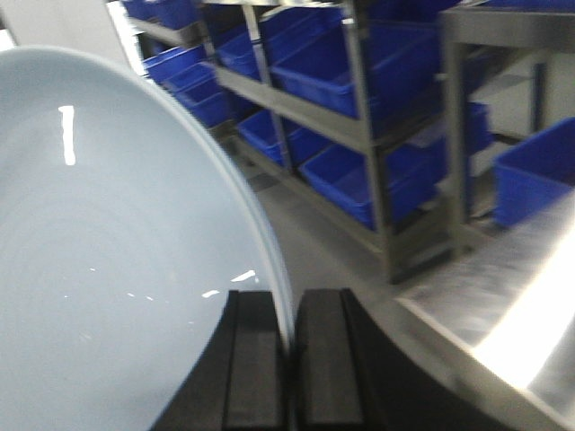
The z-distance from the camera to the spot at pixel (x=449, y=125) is 1035 millimetres.
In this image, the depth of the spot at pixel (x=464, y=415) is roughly 65 millimetres.
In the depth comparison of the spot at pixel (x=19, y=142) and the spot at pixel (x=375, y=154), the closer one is the spot at pixel (x=19, y=142).
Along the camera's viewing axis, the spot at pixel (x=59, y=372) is 156 millimetres out.
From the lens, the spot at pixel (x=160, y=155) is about 141 millimetres away.
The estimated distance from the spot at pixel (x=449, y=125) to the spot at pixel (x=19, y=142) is 1013 millimetres.
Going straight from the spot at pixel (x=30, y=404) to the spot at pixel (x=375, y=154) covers 1215 millimetres.
